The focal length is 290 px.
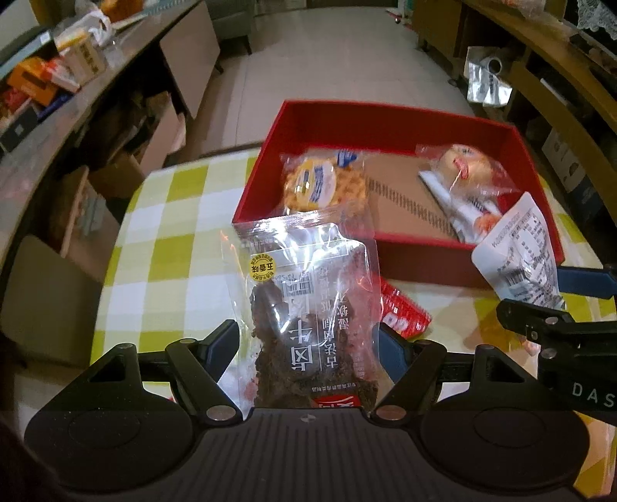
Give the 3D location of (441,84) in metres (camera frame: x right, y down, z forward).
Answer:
(0.497, -0.649, 0.834)

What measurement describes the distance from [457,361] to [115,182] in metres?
0.602

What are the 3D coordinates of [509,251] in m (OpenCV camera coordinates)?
(0.106, -0.004, 0.123)

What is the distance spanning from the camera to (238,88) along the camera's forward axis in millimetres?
917

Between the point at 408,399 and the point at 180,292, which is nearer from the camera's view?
the point at 408,399

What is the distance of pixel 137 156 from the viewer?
0.516 m

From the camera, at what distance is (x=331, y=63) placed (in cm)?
94.7

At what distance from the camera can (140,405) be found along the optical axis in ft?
0.182

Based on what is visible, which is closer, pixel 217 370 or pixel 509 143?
pixel 217 370

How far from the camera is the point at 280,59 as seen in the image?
1.012 meters

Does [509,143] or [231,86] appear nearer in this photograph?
[509,143]

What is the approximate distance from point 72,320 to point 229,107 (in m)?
0.844

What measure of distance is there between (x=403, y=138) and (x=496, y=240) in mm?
221

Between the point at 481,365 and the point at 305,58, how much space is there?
1276mm

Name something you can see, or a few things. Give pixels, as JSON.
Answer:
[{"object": "clear jerky bag", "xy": [309, 309]}]

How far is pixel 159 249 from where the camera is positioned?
29.3 centimetres

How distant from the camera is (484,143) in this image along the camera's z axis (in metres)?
0.273

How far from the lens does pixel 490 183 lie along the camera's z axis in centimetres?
23.2
